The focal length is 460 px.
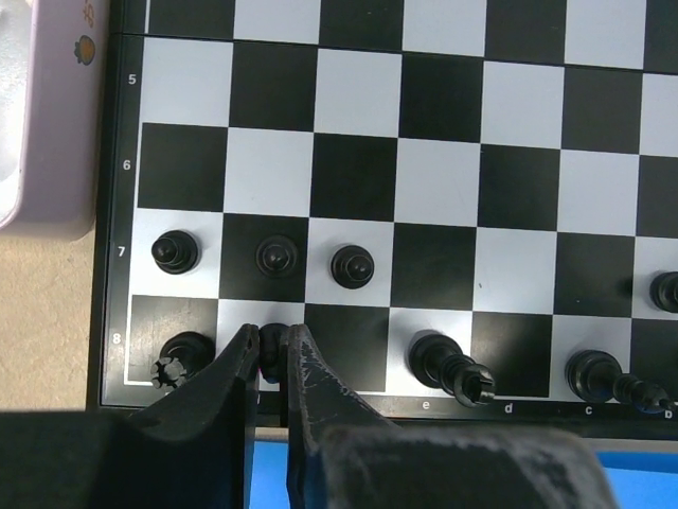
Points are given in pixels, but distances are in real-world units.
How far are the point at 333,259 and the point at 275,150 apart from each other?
0.148 feet

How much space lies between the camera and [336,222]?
0.553 feet

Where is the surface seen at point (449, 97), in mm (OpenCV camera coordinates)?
(41, -59, 175)

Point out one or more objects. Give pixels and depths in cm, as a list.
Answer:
- black rook (181, 357): 14.8 cm

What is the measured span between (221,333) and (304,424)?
0.327 ft

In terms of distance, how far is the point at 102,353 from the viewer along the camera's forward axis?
157 mm

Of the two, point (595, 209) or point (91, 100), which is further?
point (595, 209)

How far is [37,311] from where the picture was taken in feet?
0.556

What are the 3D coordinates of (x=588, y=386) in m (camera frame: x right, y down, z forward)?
(0.089, 0.048, 0.170)

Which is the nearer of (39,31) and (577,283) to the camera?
(39,31)

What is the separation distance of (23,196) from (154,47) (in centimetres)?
7.4

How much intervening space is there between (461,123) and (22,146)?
14.7 centimetres

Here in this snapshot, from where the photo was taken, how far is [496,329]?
17.5cm

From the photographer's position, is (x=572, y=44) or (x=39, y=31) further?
(x=572, y=44)

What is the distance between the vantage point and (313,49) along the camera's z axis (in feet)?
0.553

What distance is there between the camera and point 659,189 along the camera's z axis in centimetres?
18.5

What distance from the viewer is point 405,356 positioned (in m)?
0.171

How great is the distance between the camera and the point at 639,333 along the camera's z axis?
183 mm
